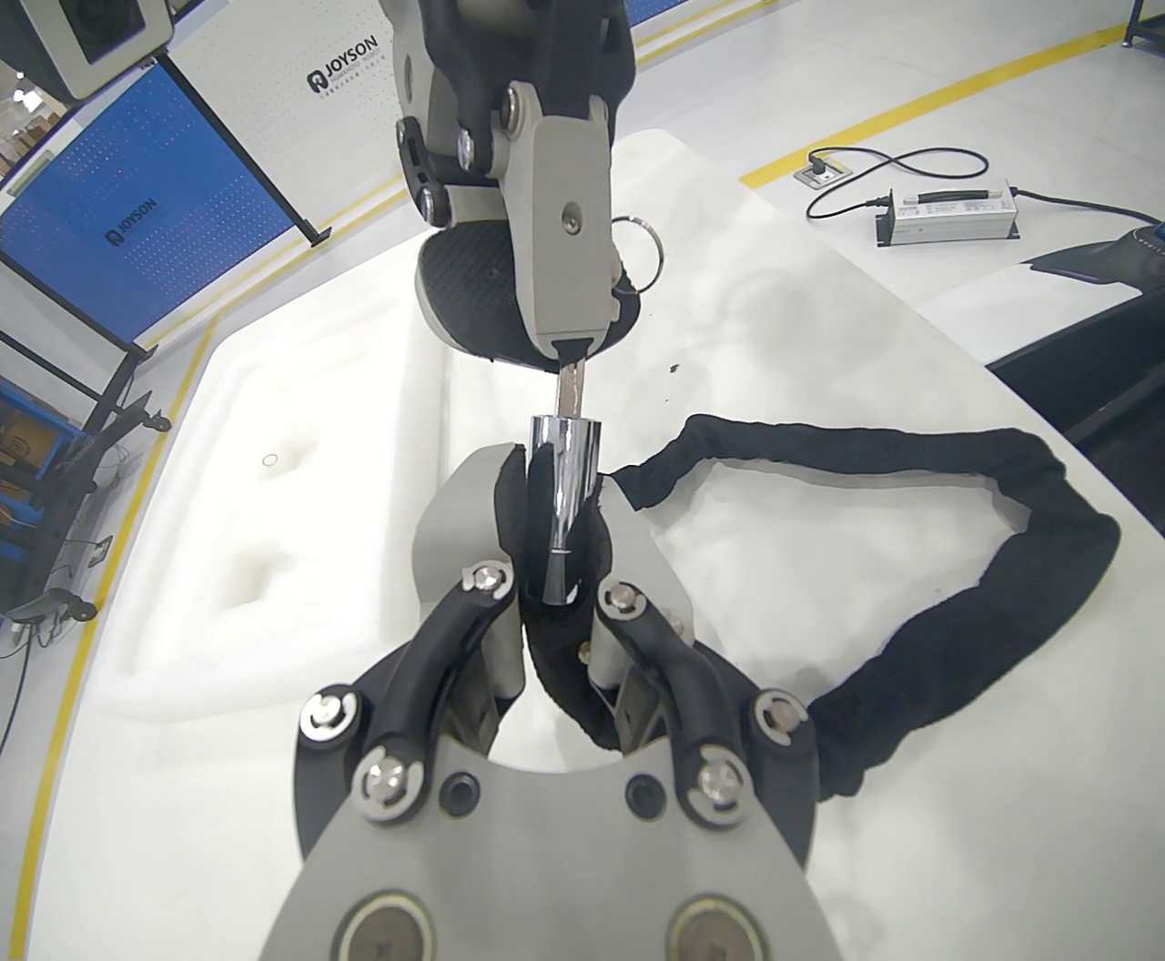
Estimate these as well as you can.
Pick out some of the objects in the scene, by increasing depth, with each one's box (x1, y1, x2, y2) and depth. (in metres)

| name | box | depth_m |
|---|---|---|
| white foam tray | [90, 249, 446, 722] | 0.248 |
| silver power adapter | [876, 181, 1019, 247] | 0.884 |
| white partition panel | [171, 0, 400, 228] | 2.110 |
| blue pegboard panel | [0, 67, 292, 340] | 2.286 |

